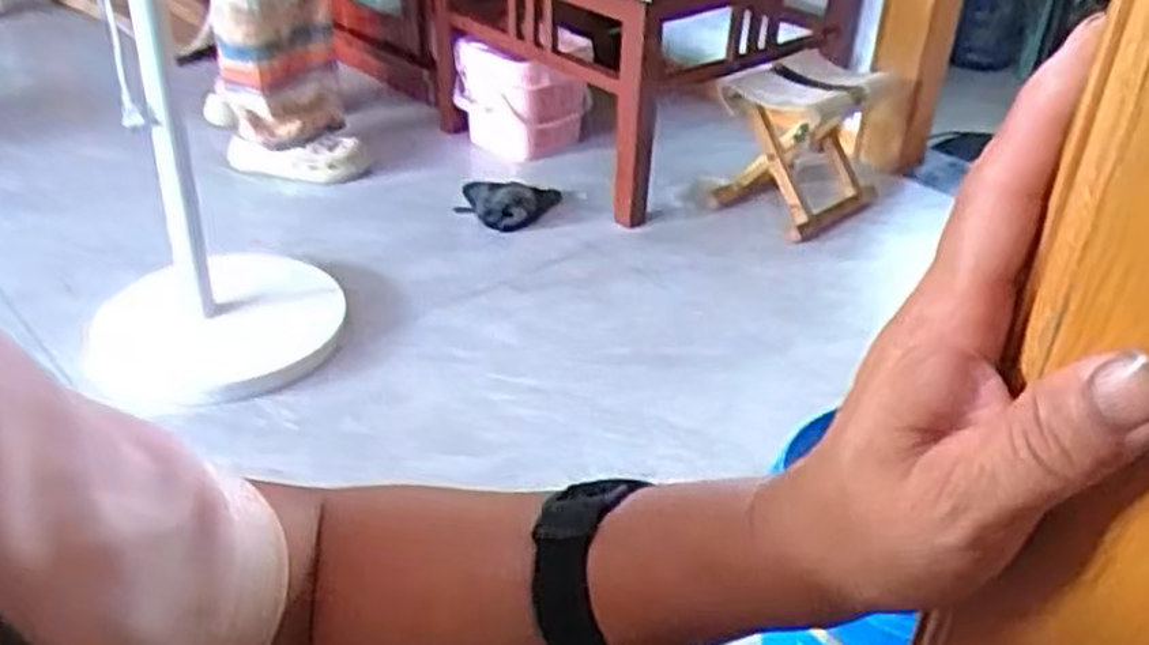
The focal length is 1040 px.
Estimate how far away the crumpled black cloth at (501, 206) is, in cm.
169.8
